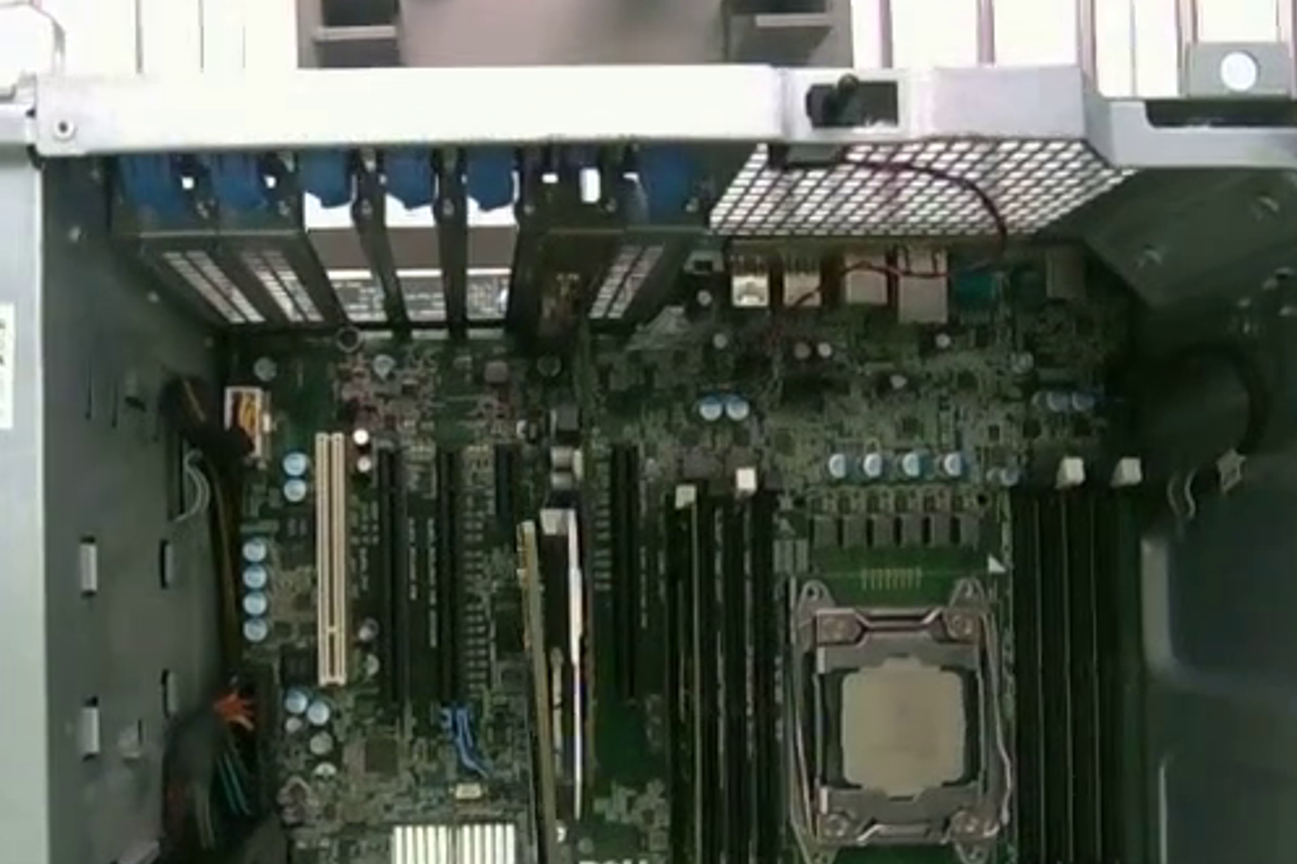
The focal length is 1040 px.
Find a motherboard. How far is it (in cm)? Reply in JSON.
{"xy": [366, 802], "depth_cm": 36.4}
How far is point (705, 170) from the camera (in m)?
0.252
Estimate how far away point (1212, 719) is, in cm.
33.7
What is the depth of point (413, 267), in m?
0.296
